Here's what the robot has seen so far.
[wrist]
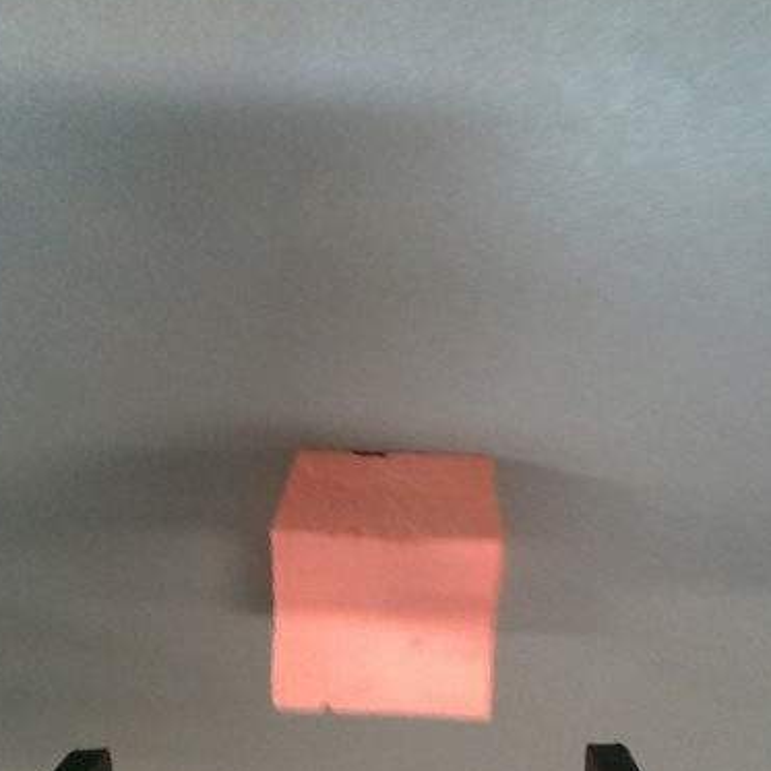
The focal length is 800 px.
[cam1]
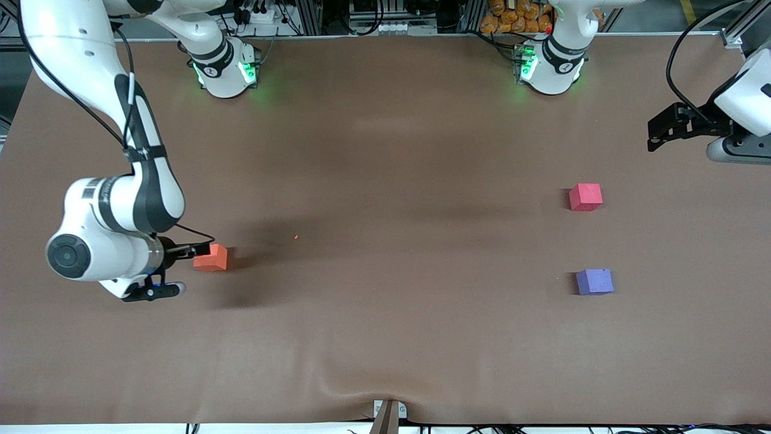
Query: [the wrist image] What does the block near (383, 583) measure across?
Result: 6.4cm.
